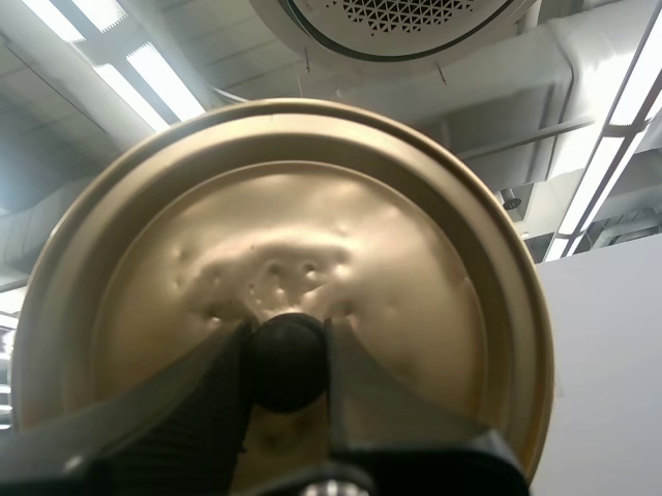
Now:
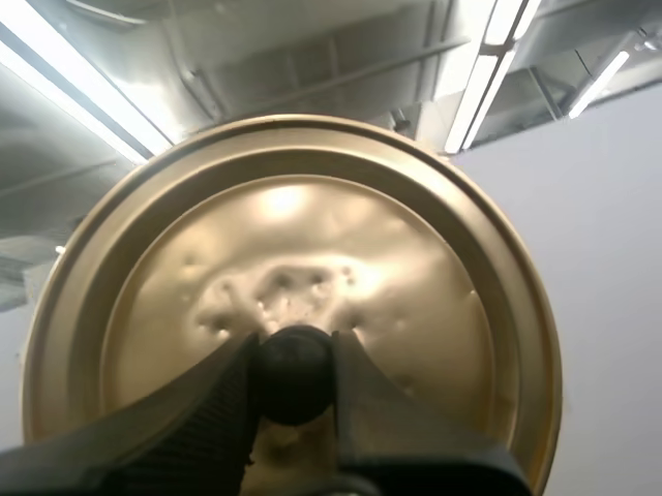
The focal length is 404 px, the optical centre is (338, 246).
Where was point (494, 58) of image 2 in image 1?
[621, 139]
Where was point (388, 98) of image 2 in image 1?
[498, 178]
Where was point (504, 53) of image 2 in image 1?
[633, 134]
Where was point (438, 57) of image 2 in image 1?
[555, 138]
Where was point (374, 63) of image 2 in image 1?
[487, 143]
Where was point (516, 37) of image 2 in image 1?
[648, 118]
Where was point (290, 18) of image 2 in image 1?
[406, 103]
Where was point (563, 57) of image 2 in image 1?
out of view
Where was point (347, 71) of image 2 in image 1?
[457, 151]
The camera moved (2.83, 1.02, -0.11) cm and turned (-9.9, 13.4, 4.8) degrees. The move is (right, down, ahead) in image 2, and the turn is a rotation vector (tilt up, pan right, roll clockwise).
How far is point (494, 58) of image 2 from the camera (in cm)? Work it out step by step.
Match in image 1: (621, 139)
Lens distortion: small
Without the rotation = (621, 139) rotated by (9.9, -13.4, -4.8) degrees = (499, 60)
Disparity in x = 499 - 494 = 5 px, too small to triangulate
Depth ~ 185.4 cm
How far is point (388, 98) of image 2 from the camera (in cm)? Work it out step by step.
Match in image 1: (498, 178)
Lens distortion: small
Without the rotation = (498, 178) rotated by (9.9, -13.4, -4.8) degrees = (392, 100)
Disparity in x = 392 - 388 = 4 px, too small to triangulate
Depth ~ 215.2 cm
